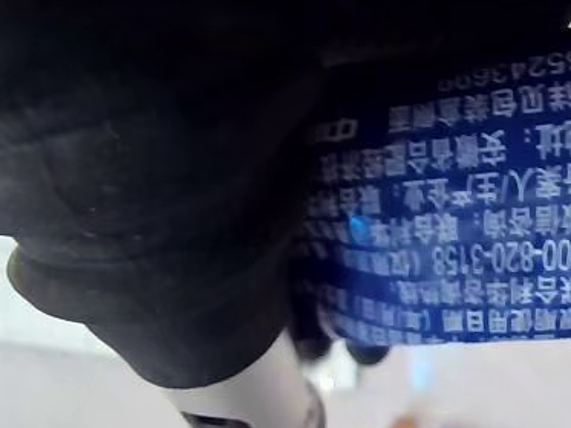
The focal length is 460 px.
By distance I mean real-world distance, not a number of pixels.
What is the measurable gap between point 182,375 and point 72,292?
2.3cm

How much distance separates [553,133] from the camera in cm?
7.1

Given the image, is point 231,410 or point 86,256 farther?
point 231,410

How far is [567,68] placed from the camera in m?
0.070

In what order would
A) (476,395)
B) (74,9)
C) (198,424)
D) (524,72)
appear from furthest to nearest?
1. (476,395)
2. (198,424)
3. (524,72)
4. (74,9)

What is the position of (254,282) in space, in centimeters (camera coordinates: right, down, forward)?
(-0.5, 1.1, 7.4)

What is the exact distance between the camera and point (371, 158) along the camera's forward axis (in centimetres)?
7.8

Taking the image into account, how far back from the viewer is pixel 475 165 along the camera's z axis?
0.073 metres

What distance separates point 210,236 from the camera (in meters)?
0.067

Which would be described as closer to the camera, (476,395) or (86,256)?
(86,256)

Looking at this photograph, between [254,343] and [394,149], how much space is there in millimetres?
41

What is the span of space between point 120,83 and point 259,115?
0.017m

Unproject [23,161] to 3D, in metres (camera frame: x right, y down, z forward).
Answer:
(-0.030, -0.006, 0.059)

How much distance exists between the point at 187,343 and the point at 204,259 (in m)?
0.017

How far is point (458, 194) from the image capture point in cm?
7.5

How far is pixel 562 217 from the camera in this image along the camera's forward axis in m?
0.072

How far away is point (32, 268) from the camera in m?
0.075

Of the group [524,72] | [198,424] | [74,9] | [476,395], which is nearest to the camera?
[74,9]

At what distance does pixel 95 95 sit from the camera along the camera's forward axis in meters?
0.054

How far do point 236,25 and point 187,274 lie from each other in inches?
1.34

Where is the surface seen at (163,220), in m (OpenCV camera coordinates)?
(-0.016, 0.001, 0.063)
